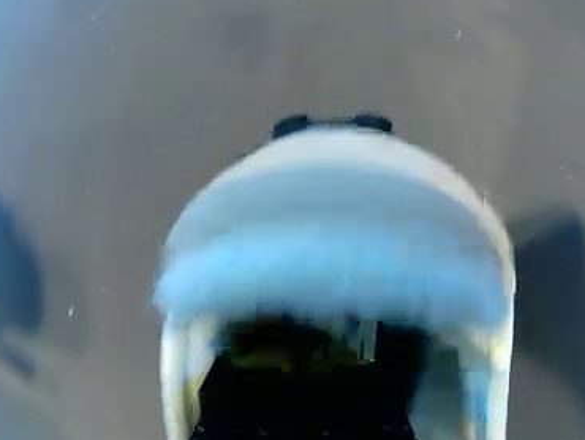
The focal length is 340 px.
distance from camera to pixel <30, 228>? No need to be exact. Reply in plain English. 17 cm, roughly.
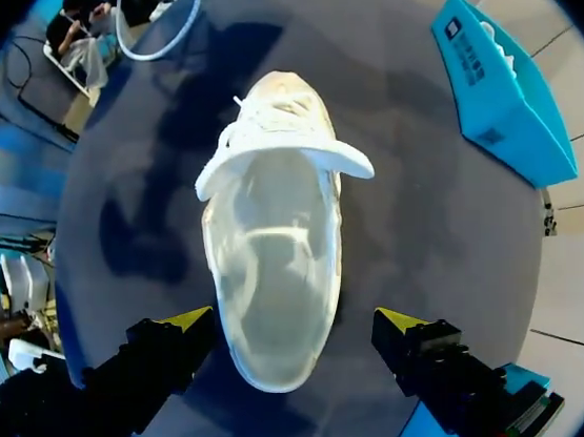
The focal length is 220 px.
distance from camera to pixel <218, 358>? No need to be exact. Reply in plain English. 21 cm, roughly.
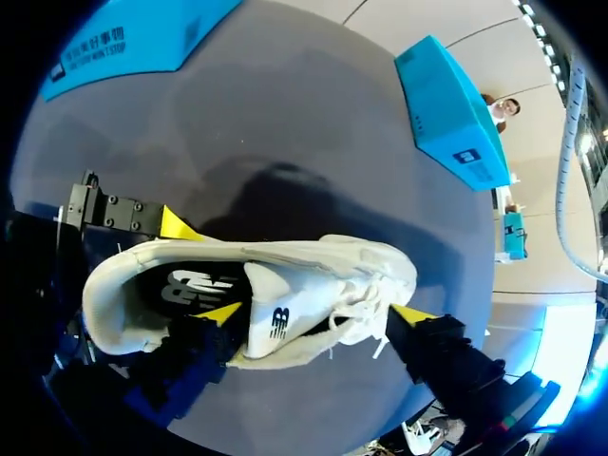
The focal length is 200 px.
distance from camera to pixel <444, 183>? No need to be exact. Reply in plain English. 37 cm, roughly.
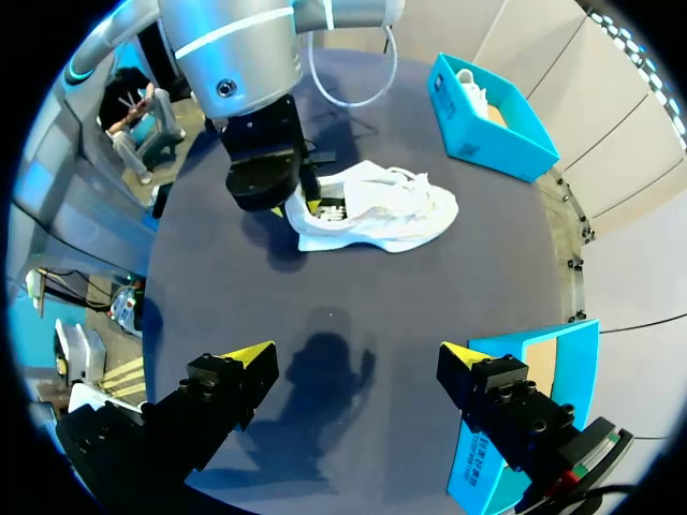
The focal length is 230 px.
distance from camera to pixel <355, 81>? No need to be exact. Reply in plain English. 51 cm, roughly.
